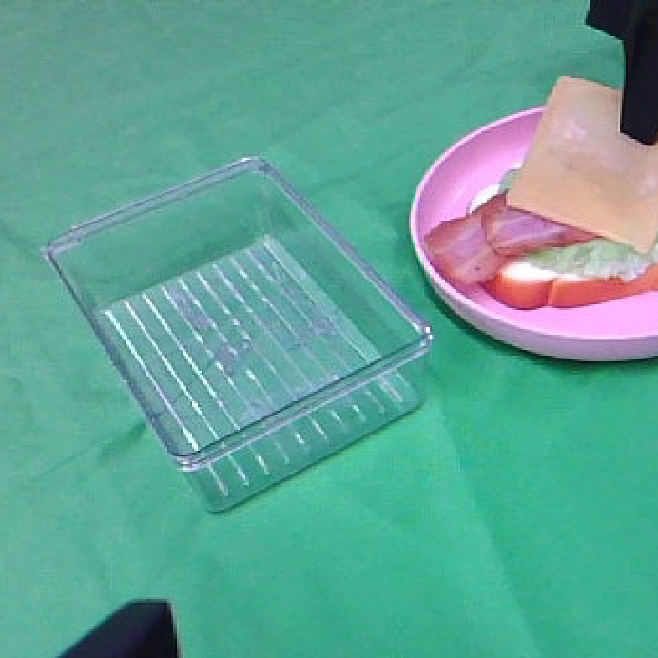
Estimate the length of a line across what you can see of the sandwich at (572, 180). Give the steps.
True size ≈ 12.5 cm
Edges: (567, 78), (580, 304)
Apparent size = √((580 - 567)² + (304 - 78)²) = 226 px
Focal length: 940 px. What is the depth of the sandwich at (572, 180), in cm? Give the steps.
Distance = focal length × true size / apparent size = 940 × 12.5 / 226 = 52.0 cm
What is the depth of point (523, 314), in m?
0.512
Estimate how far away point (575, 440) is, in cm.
45.8
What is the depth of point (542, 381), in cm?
48.4
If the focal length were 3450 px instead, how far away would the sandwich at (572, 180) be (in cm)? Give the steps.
Distance = focal length × true size / apparent size = 3450 × 12.5 / 226 = 190.8 cm
